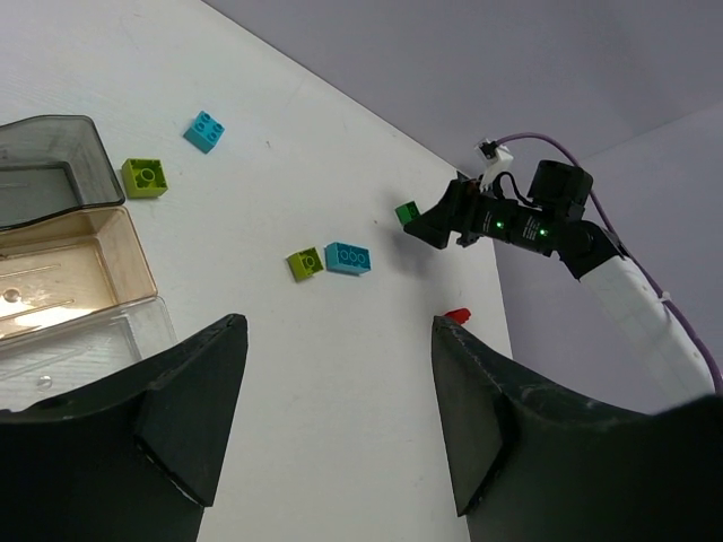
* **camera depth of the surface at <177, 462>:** 3.6 in.
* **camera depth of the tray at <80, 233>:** 14.8 in.
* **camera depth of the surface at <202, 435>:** 4.2 in.
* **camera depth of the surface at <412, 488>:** 23.2 in.
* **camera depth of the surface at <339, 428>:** 20.9 in.
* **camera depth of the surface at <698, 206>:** 30.4 in.
